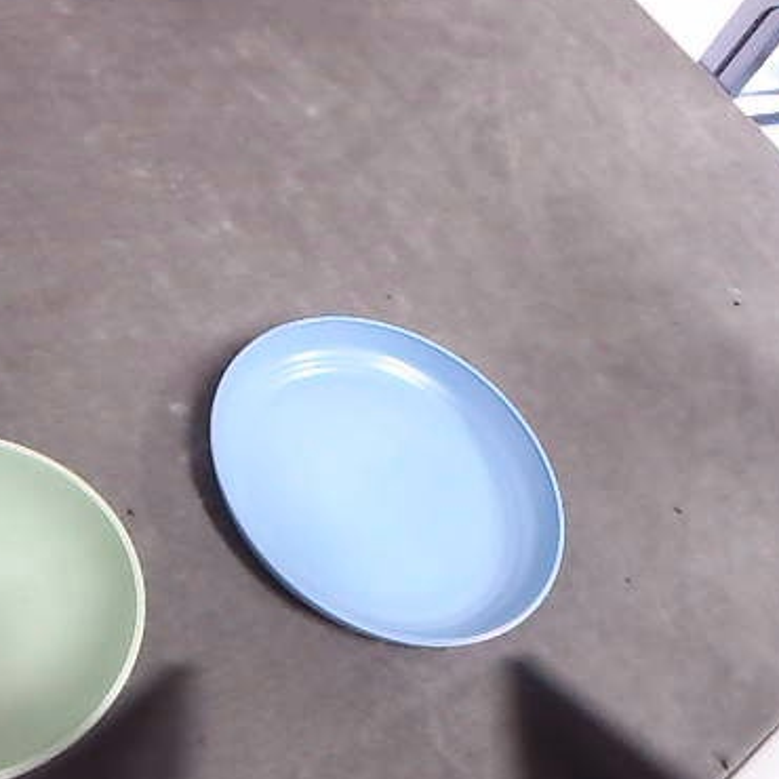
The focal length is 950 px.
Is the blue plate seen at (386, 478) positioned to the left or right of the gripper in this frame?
right

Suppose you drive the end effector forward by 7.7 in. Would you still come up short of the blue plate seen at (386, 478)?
yes

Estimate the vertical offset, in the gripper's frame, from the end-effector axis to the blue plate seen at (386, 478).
down: 4.7 in

